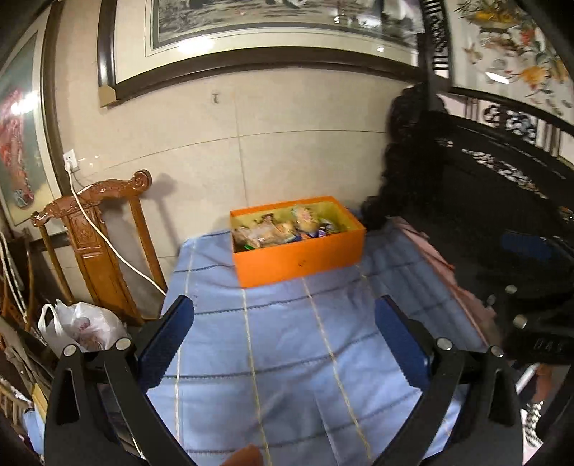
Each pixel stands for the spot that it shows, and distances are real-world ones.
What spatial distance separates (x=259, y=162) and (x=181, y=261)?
1.285 ft

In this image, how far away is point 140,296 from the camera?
87.4 cm

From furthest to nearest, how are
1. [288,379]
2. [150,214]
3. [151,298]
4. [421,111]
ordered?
[151,298]
[150,214]
[421,111]
[288,379]

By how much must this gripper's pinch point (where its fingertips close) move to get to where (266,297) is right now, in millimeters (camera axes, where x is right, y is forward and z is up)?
(-40, 385, -112)

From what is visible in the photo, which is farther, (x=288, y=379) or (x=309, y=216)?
(x=309, y=216)

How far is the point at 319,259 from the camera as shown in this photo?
0.550 meters

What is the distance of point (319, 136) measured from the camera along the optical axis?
0.624 metres

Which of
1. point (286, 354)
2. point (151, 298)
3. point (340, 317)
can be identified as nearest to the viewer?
point (286, 354)

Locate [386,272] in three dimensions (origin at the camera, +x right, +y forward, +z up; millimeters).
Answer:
(282, 555, -98)

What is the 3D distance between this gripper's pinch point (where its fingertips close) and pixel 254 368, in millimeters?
325

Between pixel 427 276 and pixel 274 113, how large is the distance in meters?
0.635

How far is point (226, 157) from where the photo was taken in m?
0.618

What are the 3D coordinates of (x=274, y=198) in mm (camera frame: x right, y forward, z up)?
(-31, 719, 125)

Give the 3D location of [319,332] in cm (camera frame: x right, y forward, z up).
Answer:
(7.4, 42.7, -20.1)

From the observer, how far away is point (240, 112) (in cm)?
54.8

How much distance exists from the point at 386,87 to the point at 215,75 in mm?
531

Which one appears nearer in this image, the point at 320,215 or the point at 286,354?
the point at 286,354

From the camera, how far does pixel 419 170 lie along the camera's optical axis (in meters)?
0.612

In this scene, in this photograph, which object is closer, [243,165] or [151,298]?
[243,165]

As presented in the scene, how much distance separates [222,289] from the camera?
54.1 cm

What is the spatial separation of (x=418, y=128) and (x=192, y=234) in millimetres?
844

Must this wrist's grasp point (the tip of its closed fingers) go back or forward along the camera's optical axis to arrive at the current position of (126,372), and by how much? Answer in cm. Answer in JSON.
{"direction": "back", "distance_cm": 8.2}

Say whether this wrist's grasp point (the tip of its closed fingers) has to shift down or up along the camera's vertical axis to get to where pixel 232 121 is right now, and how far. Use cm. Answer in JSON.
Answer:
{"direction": "up", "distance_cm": 36.3}

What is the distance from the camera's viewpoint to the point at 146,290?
85.6 centimetres

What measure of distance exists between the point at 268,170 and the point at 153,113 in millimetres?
409

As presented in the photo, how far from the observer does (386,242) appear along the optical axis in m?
0.661

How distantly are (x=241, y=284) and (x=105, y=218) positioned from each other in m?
0.610
